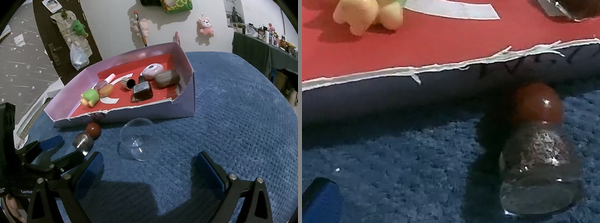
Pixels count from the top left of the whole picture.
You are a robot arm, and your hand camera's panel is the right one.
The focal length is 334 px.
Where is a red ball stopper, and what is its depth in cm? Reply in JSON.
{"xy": [537, 104], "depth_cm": 13.3}
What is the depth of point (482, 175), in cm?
13.5
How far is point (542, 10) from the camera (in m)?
0.215
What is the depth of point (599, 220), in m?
0.124
